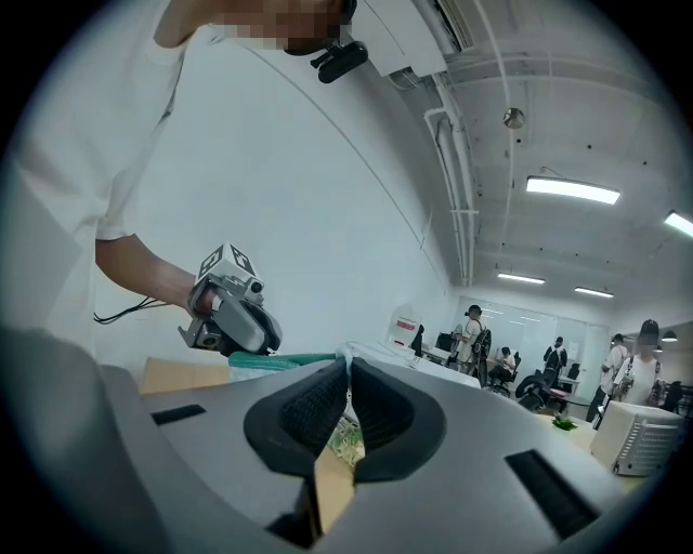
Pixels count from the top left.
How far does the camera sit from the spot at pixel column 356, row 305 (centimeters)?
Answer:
126.6 centimeters
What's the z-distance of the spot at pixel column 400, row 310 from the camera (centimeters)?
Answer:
176.4 centimeters
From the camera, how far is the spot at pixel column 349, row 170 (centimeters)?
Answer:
97.6 centimeters
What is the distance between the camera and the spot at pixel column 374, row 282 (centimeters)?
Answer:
139.2 centimeters
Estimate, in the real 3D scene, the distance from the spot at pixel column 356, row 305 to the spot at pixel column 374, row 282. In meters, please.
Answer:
0.265 meters
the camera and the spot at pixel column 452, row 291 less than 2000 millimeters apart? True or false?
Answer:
false
